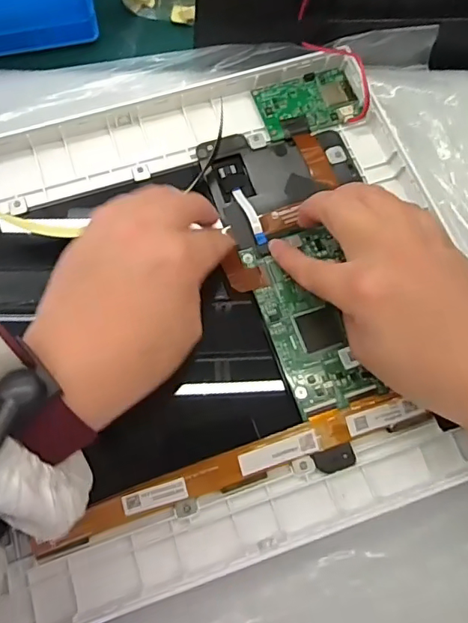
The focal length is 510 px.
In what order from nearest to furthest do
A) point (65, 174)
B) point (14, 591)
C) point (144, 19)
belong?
point (14, 591)
point (65, 174)
point (144, 19)

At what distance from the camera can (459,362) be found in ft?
0.706

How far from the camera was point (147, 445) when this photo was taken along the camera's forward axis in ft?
1.659

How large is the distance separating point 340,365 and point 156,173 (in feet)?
0.496

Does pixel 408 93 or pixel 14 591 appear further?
pixel 408 93

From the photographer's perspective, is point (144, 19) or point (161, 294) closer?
point (161, 294)

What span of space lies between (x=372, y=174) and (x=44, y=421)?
236 mm

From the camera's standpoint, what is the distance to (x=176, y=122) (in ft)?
1.008

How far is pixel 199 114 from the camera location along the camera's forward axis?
309mm

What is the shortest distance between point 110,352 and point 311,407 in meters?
0.117

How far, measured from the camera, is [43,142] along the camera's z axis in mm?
294

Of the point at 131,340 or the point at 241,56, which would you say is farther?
the point at 241,56

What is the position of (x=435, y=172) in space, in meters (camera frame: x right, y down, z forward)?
(0.122, -0.086, 0.313)

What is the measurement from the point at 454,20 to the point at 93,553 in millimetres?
365

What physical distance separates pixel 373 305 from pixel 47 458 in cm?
14.4

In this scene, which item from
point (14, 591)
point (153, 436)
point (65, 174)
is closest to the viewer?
point (14, 591)

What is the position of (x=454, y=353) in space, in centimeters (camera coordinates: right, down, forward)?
(8.7, 1.5, 21.5)

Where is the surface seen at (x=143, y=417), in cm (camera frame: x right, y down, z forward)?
(-9.0, 10.1, 50.5)

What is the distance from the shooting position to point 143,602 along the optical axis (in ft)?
0.765

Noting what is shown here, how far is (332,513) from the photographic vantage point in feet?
0.873

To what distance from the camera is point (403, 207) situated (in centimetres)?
24.7

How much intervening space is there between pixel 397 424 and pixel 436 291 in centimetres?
8.2

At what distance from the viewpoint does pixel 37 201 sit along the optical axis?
285mm
